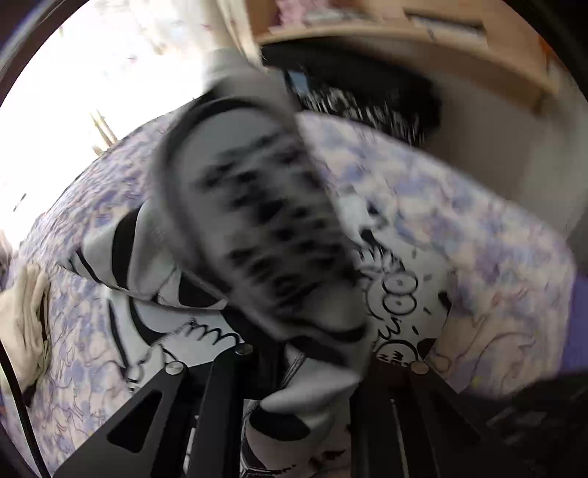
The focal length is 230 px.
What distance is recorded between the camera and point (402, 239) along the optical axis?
0.760 feet

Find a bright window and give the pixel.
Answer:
(110, 74)

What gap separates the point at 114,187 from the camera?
1.551 ft

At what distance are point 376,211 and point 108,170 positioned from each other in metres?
0.864

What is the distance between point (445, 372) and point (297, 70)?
1.011 m

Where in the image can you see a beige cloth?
[22,320]

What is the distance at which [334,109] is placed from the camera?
0.746 metres

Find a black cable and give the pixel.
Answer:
[14,385]

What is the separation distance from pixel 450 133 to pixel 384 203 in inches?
30.43

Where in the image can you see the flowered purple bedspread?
(478, 239)

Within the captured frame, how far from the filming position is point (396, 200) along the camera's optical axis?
28.2 cm

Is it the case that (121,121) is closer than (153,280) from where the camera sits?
No

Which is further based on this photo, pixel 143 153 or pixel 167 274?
pixel 143 153

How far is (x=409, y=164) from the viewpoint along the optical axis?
325 mm

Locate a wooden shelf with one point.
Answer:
[404,48]

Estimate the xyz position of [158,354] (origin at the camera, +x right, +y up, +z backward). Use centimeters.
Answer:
(-10.8, -8.4, -14.3)

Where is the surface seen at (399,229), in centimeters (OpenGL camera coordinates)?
(12.5, 2.3, -24.4)

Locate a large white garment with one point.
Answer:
(265, 221)

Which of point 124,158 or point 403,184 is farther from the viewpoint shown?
point 124,158

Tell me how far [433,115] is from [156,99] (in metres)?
1.262

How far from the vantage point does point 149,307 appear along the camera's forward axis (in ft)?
0.546

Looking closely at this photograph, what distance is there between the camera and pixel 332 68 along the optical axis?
61.5 cm

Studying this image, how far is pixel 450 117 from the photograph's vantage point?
626 millimetres
